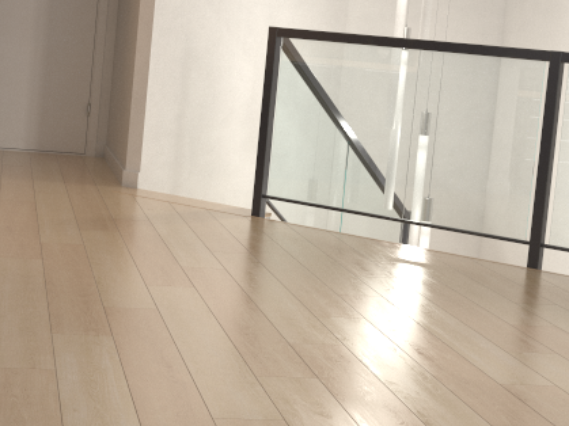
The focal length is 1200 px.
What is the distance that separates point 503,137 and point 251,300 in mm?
1858

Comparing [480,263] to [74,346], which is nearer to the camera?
[74,346]

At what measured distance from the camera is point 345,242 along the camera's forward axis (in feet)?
19.0

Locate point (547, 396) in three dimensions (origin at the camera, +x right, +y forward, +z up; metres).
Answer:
(0.74, 3.43, -0.51)

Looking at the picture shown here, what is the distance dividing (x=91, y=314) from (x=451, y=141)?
8.04ft

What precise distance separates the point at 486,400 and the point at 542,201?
234cm

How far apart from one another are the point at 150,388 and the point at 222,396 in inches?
7.4

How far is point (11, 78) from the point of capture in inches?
327

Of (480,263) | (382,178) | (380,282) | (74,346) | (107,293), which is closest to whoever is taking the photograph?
(74,346)

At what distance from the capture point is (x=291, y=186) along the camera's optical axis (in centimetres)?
626

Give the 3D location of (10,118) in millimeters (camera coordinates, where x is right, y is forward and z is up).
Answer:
(-1910, 8345, 658)

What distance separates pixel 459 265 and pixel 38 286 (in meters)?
2.08

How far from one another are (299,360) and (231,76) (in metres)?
4.29

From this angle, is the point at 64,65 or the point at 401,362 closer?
the point at 401,362

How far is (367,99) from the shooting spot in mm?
5982

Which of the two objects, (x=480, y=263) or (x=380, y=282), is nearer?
(x=380, y=282)

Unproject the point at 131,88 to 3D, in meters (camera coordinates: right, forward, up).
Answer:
(-0.91, 7.08, 0.73)

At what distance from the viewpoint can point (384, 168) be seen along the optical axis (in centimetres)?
596

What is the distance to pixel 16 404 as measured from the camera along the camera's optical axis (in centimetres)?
290

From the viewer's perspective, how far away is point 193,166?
7.44 m

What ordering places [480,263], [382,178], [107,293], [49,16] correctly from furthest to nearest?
[49,16] > [382,178] > [480,263] > [107,293]

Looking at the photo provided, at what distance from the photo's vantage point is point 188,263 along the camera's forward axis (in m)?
4.87

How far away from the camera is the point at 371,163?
6.00 metres
